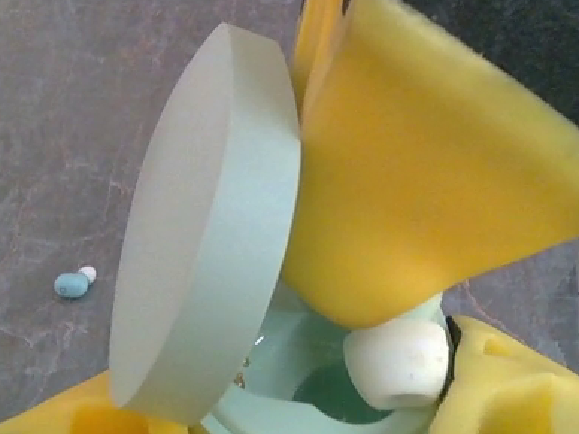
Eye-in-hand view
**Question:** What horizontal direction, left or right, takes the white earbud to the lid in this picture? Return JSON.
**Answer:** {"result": "left"}

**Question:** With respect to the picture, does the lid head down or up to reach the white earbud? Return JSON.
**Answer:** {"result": "down"}

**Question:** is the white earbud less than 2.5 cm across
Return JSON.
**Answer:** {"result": true}

